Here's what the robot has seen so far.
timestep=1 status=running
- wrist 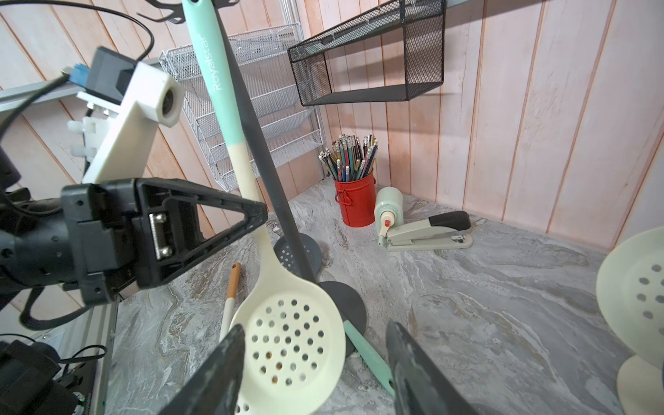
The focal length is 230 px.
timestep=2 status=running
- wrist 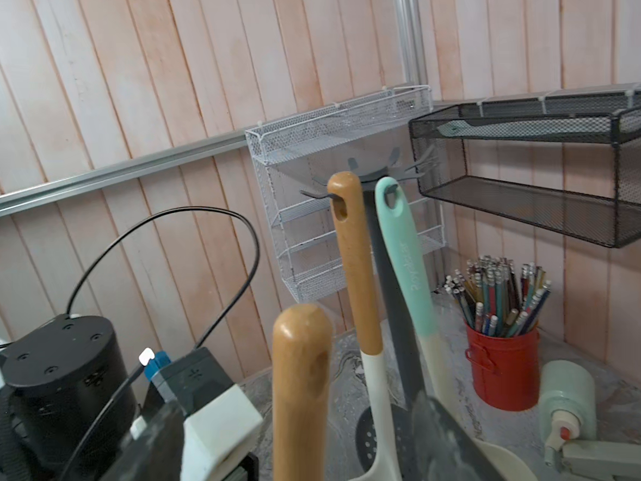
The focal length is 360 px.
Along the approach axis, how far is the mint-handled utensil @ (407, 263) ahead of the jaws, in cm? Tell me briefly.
Approximately 13.5 cm.
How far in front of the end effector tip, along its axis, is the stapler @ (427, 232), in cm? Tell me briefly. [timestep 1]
Something like 30.9 cm.
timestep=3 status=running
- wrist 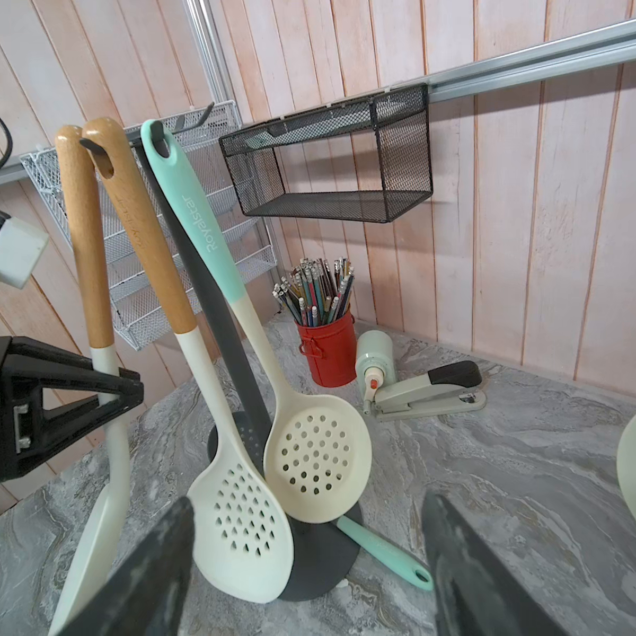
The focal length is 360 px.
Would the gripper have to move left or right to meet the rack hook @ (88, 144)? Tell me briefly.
Easy: left.
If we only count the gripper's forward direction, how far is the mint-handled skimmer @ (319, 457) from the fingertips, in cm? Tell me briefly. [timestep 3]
Approx. 17.7 cm.
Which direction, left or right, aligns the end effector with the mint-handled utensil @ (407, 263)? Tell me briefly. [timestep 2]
Looks like right.
